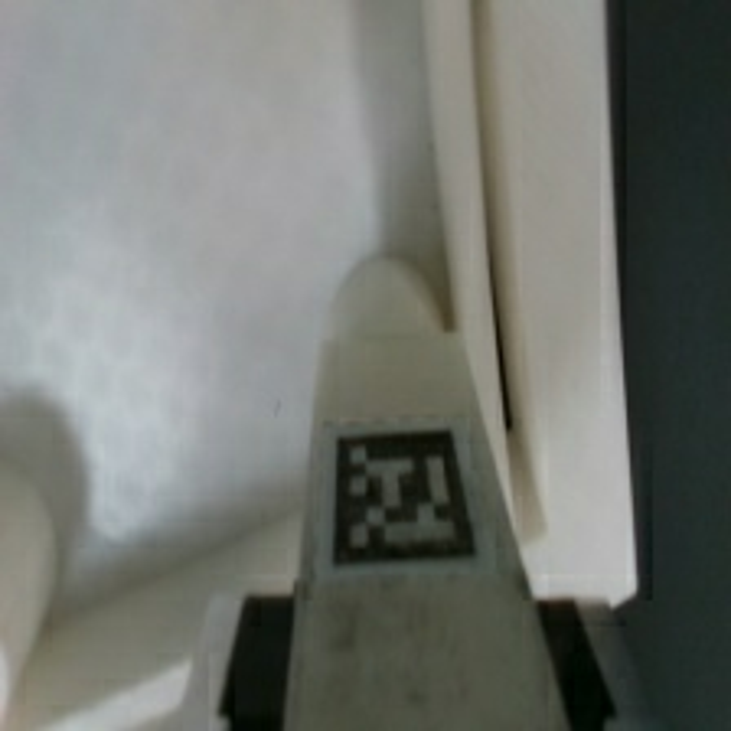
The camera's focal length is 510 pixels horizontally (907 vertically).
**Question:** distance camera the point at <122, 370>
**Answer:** 13.4 cm.

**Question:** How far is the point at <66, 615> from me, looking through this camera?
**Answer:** 13.9 cm.

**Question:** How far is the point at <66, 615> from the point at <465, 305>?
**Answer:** 11.5 cm.

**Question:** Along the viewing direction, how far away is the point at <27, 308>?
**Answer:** 12.9 cm.

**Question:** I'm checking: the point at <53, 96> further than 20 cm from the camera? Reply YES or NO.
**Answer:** NO.

